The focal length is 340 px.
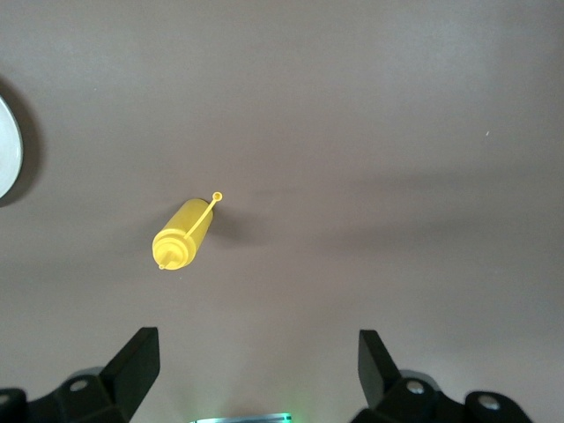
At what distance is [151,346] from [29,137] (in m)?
0.459

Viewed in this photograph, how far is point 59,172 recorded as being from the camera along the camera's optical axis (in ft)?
1.561

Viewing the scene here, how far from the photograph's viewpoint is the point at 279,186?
0.501 meters

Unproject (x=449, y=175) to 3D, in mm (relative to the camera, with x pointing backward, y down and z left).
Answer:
(-516, -57, -251)

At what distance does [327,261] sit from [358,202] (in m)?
0.106

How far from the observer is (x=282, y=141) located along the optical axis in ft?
1.584

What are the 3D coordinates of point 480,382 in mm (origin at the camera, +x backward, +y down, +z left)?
(-640, 320, -372)

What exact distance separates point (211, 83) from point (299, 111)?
0.404 feet

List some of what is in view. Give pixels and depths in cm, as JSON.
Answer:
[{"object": "yellow mustard bottle", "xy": [182, 235], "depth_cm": 37.1}]

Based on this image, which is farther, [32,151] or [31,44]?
[32,151]

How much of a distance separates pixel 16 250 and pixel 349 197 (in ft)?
1.658

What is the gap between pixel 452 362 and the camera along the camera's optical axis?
622mm

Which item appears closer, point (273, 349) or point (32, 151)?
point (32, 151)

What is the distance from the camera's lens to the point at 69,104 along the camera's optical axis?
451mm

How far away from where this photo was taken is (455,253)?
55.6cm

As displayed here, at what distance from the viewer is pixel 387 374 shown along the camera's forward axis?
114mm

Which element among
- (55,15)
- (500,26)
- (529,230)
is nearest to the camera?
(55,15)

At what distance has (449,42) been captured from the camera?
461 mm
